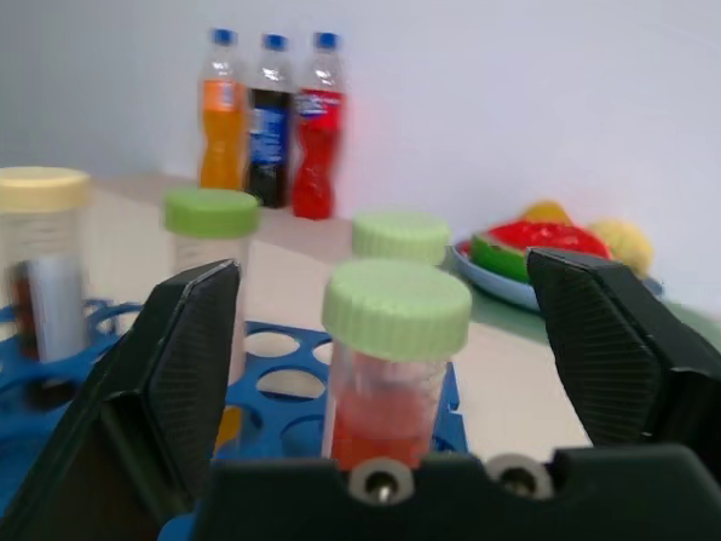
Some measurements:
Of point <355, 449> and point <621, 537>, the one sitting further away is point <355, 449>.
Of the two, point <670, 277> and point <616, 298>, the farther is point <670, 277>.
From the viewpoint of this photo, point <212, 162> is 75.1 centimetres away.
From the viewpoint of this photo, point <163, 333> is 6.8 centimetres away.
